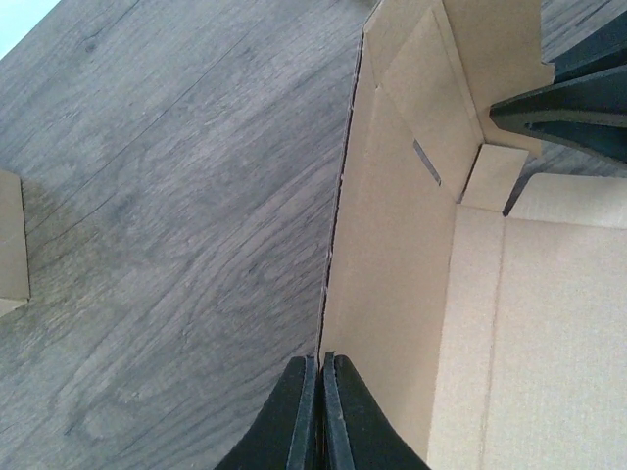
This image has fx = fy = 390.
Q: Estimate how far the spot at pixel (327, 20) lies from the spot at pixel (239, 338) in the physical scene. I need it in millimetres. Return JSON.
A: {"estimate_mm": 259}
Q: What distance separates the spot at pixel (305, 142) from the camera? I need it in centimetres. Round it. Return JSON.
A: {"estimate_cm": 29}
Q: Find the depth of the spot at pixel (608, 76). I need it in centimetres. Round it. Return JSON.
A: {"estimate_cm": 13}
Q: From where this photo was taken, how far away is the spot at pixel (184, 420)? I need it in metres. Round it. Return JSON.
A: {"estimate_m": 0.28}
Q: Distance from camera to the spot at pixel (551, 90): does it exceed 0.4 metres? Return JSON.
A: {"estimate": false}
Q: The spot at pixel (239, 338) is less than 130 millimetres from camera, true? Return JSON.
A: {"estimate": false}
